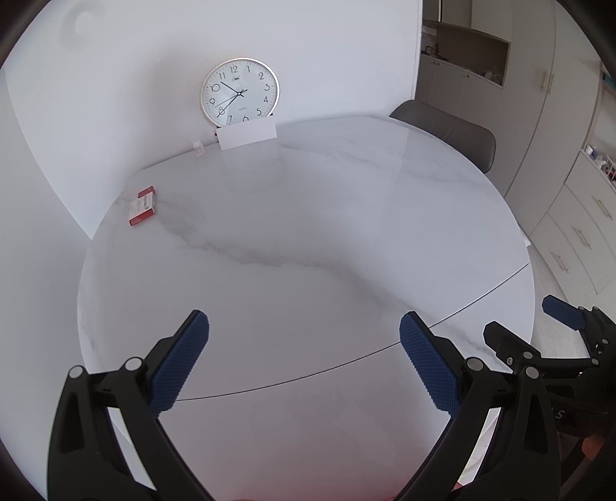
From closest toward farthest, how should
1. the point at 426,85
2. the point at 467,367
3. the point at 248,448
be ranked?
the point at 467,367
the point at 248,448
the point at 426,85

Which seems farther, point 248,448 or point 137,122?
point 137,122

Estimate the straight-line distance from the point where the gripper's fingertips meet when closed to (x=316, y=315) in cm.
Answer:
25.0

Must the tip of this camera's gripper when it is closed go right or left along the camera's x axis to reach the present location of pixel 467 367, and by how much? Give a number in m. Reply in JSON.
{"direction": "right", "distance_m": 0.057}

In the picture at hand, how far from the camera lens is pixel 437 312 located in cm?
35.5

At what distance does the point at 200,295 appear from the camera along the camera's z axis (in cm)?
40.1

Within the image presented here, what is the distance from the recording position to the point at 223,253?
17.89 inches

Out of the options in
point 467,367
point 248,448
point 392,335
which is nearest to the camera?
point 467,367

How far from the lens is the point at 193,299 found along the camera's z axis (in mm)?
397

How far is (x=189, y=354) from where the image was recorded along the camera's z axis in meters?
0.09

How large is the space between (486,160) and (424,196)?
465 mm

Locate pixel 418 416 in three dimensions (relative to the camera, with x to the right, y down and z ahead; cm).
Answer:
(16.8, 24.2, 25.8)

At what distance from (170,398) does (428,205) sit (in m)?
0.59

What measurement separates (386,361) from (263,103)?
0.78 meters

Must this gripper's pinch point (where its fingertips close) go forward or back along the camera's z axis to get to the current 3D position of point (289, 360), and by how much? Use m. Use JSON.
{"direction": "forward", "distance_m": 0.199}

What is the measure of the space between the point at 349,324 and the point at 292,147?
1.810ft

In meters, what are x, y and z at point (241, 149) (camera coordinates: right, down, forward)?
(-0.202, -0.330, 0.699)

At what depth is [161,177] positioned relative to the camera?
2.161 ft

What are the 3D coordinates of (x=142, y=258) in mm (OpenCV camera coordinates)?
(-374, 14, 460)

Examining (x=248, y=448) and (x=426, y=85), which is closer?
(x=248, y=448)

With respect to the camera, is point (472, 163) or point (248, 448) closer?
point (248, 448)

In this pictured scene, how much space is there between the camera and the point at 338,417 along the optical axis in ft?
0.90

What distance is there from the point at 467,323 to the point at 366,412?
0.23m

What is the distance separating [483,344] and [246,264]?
46.6 centimetres

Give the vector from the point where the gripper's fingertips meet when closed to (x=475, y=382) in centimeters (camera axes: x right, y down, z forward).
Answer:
(5.6, 0.8, -7.7)

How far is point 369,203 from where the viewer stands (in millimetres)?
517

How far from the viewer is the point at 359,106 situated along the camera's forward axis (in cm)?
81.4
